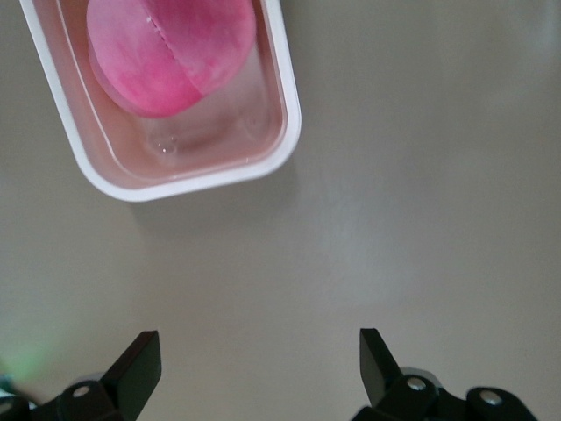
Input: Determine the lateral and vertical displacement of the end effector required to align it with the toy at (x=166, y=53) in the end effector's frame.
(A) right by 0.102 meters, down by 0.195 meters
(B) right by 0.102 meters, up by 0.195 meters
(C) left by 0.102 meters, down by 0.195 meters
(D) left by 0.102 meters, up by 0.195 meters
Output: (D)
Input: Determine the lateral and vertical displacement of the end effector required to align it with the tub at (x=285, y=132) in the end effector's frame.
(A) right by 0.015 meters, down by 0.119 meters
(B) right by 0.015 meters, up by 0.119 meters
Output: (B)
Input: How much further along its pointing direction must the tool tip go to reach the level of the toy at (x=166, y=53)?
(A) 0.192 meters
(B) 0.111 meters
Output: (A)
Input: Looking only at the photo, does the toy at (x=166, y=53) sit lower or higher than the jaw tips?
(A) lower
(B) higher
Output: (B)
